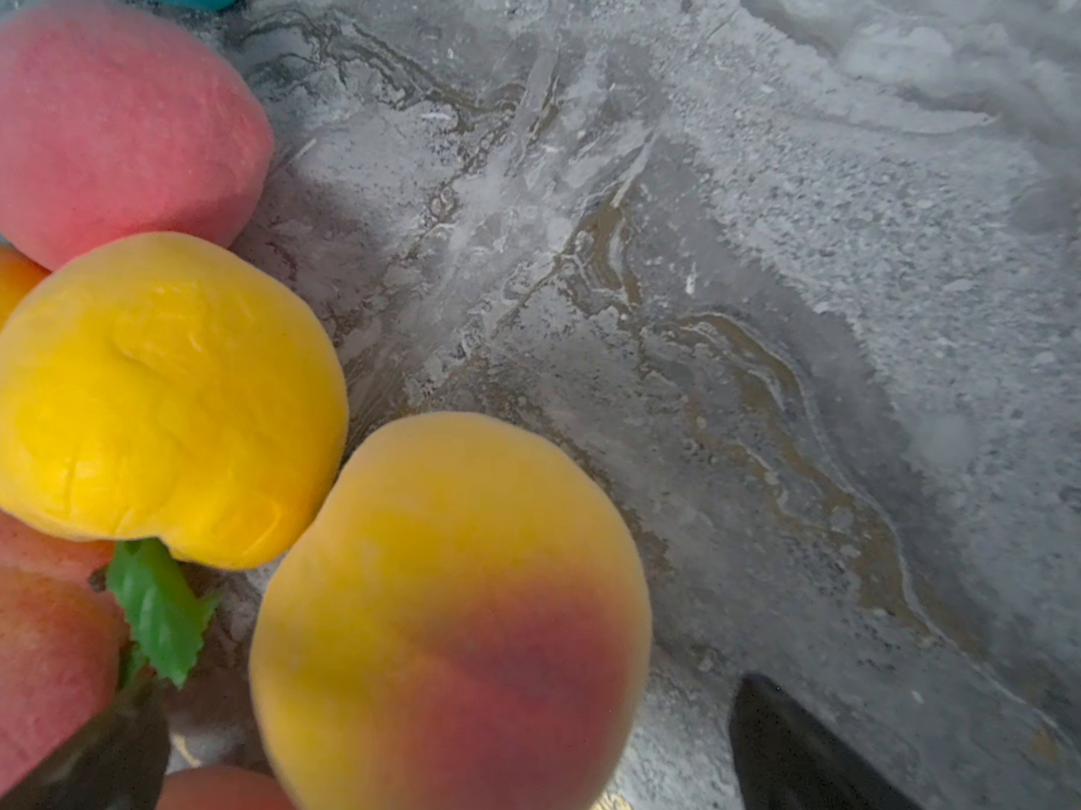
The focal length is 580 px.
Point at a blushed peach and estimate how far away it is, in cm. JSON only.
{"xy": [449, 646], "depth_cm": 8.8}
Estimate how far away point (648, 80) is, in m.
0.164
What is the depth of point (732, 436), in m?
0.146
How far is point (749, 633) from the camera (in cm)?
14.0
